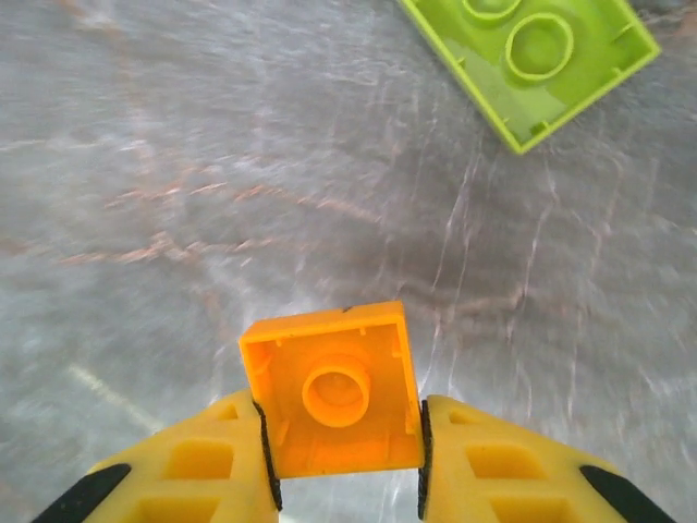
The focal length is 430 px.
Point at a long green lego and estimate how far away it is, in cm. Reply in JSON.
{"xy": [534, 60], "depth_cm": 9.2}
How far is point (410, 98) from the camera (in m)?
0.107
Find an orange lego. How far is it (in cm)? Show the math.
Position in the image: (330, 373)
Endpoints: (259, 405), (415, 382)
Apparent size = √((415 − 259)² + (405 − 382)²) = 158 px
Physical size ≈ 3.1 cm
Distance from the camera = focal length × physical size ÷ apparent size = 430 × 3.1 ÷ 158 = 8.4 cm
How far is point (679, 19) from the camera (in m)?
0.092
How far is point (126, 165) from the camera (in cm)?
12.9
